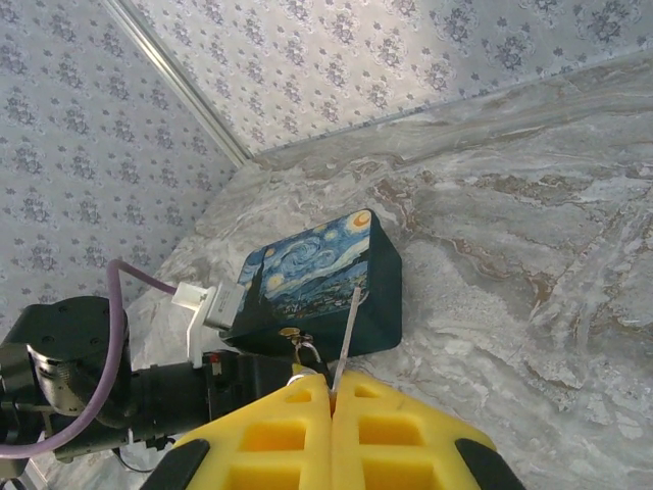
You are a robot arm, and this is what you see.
* **pixel 103,87 distance from lens:** 31.2 inches
* **closer: pixel 196,176 or pixel 242,342:** pixel 242,342
* **straight-line distance pixel 196,176 to pixel 351,437:** 37.4 inches
* **depth reading for pixel 104,182:** 31.1 inches
